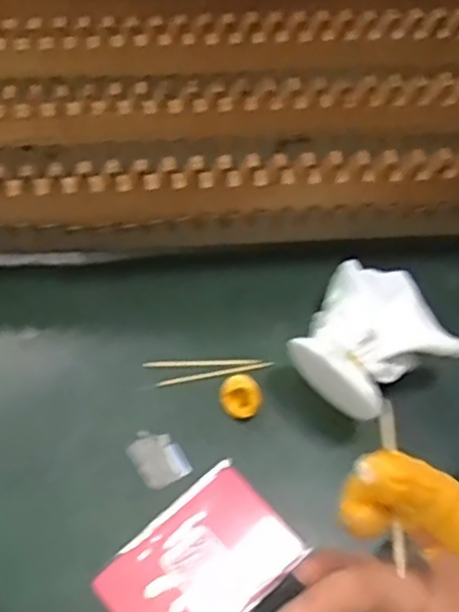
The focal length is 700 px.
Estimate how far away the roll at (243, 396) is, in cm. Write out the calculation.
Opposite edges: (240, 373), (240, 420)
True span ≈ 2.4 cm
Apparent span = 420 − 373 = 47 px
Depth = focal length × true span / apparent span = 700 × 2.4 / 47 = 35.7 cm
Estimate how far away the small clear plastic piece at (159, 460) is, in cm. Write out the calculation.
Opposite edges: (140, 430), (173, 483)
True span ≈ 3.1 cm
Apparent span = √((173 − 140)² + (483 − 430)²) = 62 px
Depth = focal length × true span / apparent span = 700 × 3.1 / 62 = 35.0 cm
